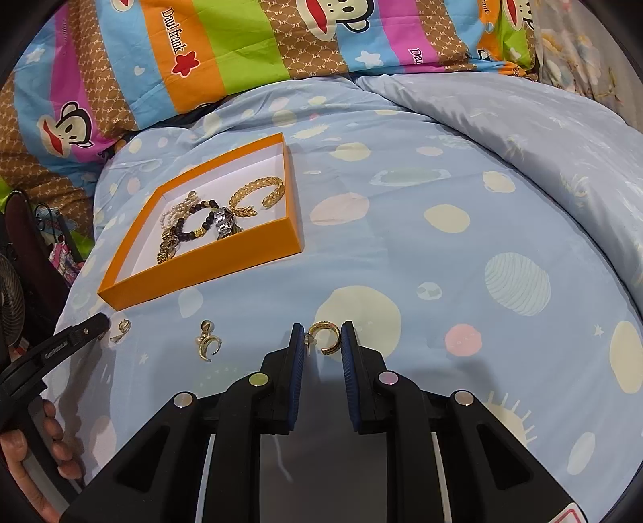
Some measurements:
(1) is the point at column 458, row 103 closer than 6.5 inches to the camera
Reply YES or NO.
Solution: NO
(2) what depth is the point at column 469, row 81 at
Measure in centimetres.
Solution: Seen from the camera, the point at column 469, row 81 lies at a depth of 37.5 centimetres.
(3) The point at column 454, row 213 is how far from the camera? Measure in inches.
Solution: The distance between the lens and the point at column 454, row 213 is 6.6 inches.
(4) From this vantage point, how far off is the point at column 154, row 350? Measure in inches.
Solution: The point at column 154, row 350 has a depth from the camera of 5.8 inches.
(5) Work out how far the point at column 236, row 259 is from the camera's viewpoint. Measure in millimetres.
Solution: The point at column 236, row 259 appears at a camera distance of 168 millimetres.
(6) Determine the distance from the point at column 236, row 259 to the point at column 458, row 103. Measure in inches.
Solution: The vector from the point at column 236, row 259 to the point at column 458, row 103 has a length of 14.1 inches.
